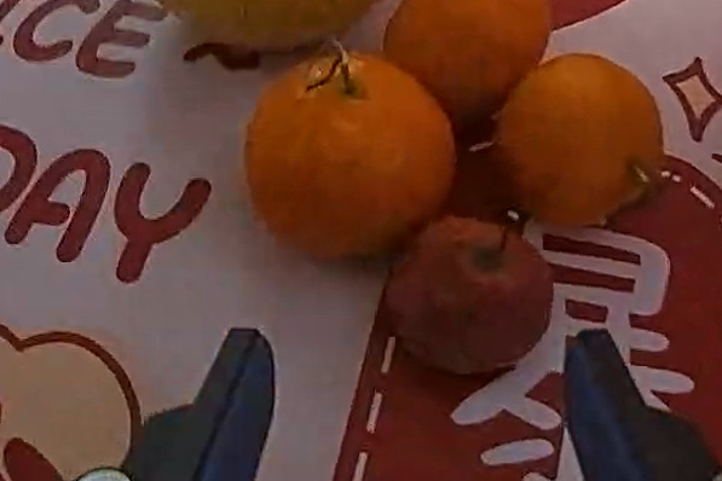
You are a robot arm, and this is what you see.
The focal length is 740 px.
How much is the width of one of the oranges? Roughly is fine.
A gripper closing on one of the oranges needs an opening of about 4 centimetres.
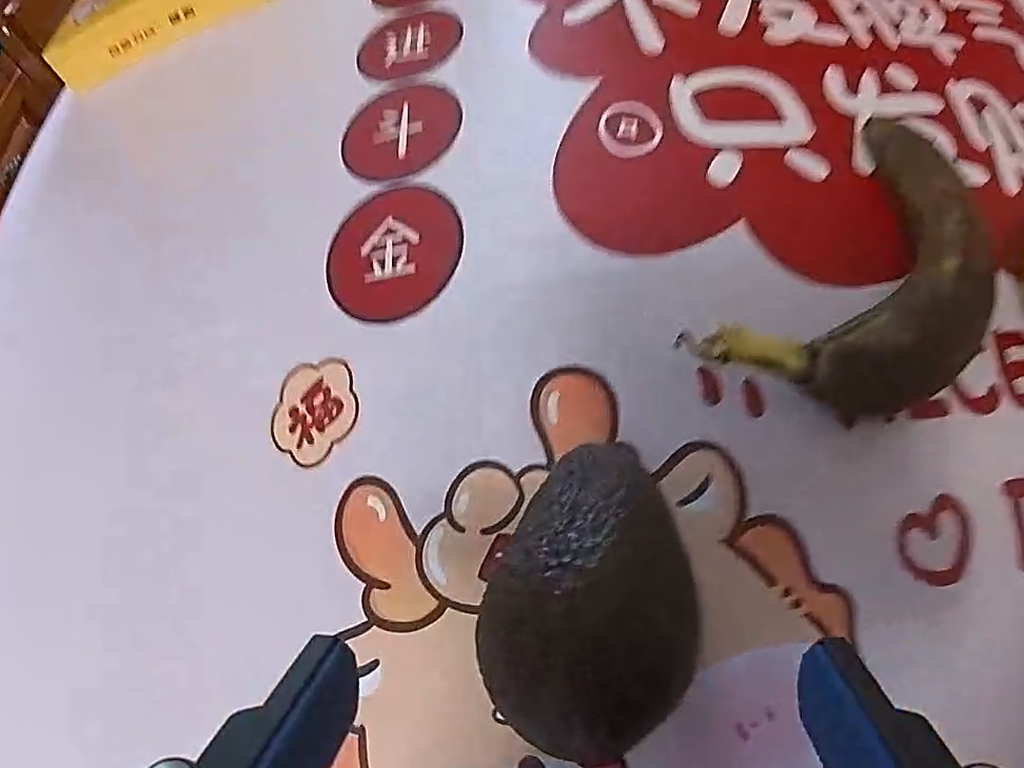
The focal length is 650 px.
How much is the width of the avocado? Roughly is fine.
A gripper closing on the avocado needs an opening of about 6 centimetres.
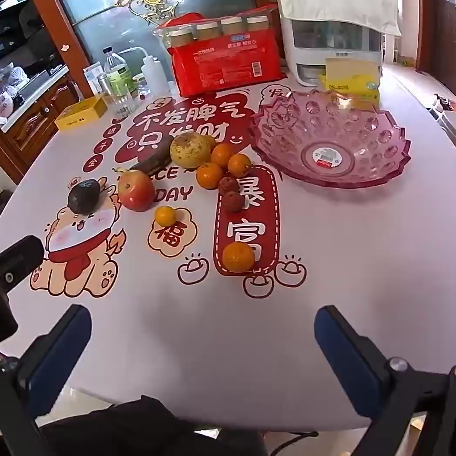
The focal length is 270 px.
How much is the width of the speckled yellow pear? Roughly is fine.
A gripper closing on the speckled yellow pear needs an opening of about 7 centimetres.
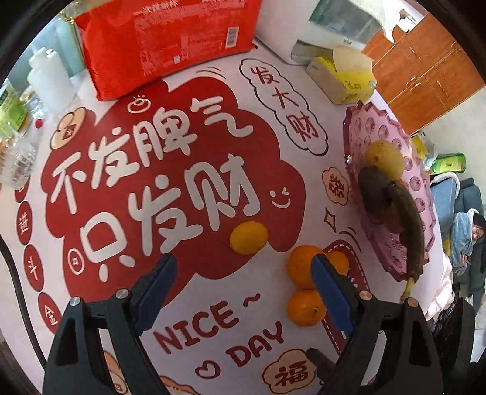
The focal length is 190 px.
How much is the width of the small yellow citrus? Roughly is fine.
A gripper closing on the small yellow citrus needs an opening of about 4 centimetres.
